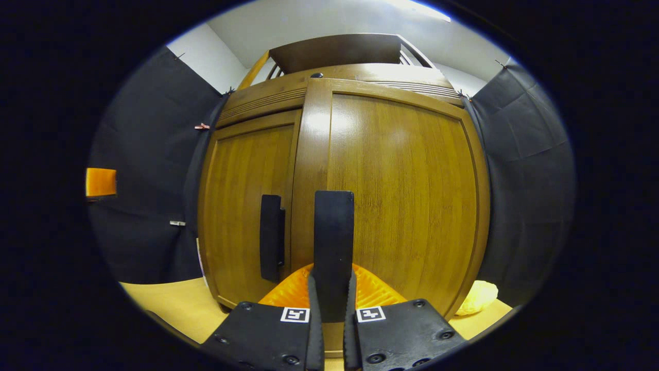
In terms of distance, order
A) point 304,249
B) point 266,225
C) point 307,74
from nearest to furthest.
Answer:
point 304,249 → point 266,225 → point 307,74

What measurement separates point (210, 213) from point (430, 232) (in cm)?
39.3

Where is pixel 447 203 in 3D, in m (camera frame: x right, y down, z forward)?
(0.150, 0.020, 0.173)

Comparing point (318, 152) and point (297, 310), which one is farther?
point (318, 152)

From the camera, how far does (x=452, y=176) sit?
0.584 ft

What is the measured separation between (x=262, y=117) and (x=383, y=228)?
31.9 centimetres

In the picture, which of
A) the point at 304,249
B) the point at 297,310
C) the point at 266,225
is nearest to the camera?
the point at 297,310

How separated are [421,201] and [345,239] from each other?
125 mm

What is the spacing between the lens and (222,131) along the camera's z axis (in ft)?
1.021

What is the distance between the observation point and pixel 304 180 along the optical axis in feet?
0.586

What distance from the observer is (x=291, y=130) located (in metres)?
0.268

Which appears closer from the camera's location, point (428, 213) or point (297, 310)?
point (297, 310)

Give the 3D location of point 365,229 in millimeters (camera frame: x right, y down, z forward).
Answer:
(38, 50, 174)

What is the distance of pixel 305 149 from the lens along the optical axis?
18.0cm

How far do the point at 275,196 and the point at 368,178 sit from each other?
12.5 cm

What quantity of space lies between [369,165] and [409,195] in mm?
63

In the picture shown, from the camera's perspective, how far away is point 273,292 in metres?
0.081

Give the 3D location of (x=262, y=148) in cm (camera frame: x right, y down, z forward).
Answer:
(-12.6, -8.5, 27.5)

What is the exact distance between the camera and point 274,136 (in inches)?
10.77

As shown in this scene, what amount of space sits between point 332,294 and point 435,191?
17.4cm

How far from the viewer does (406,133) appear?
0.625 feet

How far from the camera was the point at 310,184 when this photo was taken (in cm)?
17.8

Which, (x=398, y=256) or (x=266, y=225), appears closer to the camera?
(x=398, y=256)
